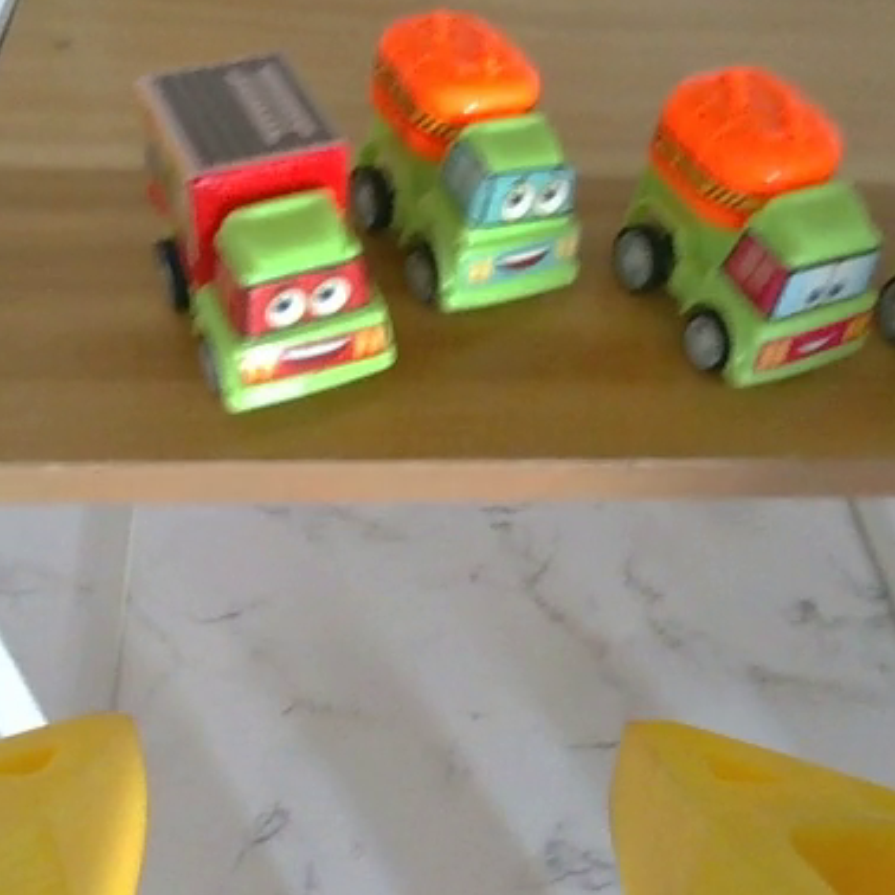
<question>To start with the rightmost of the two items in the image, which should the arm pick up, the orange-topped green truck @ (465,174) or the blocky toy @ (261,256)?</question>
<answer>The orange-topped green truck.</answer>
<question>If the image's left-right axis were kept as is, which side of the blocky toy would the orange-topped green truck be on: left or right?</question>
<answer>Right.</answer>
